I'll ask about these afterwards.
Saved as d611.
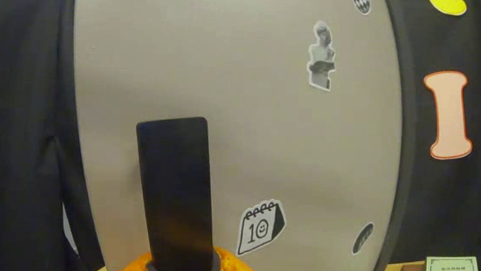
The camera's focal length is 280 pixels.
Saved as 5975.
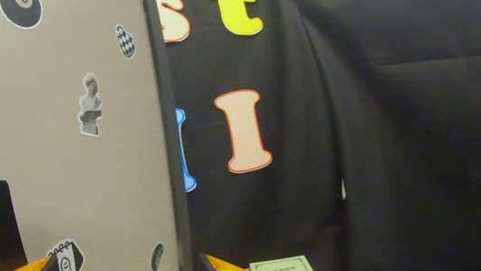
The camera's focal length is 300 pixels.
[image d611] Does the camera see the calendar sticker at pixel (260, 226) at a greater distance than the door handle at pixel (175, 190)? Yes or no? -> Yes
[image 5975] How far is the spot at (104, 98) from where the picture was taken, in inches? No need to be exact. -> About 10 inches
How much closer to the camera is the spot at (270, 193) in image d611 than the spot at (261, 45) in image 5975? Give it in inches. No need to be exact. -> 37 inches
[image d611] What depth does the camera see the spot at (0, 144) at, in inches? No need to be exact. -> About 22 inches
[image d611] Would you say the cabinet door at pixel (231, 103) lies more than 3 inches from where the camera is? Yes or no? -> Yes
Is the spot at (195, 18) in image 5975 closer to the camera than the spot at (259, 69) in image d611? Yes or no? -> No
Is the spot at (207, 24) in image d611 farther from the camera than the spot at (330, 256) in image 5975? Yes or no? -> No
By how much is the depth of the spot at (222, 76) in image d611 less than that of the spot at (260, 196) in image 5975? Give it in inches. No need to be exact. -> 35 inches
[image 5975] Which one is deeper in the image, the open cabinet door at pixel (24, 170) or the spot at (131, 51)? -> The spot at (131, 51)
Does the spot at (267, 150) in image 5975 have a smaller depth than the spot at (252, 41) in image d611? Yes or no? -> No
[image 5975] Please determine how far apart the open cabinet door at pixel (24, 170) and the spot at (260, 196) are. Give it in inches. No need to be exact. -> About 37 inches
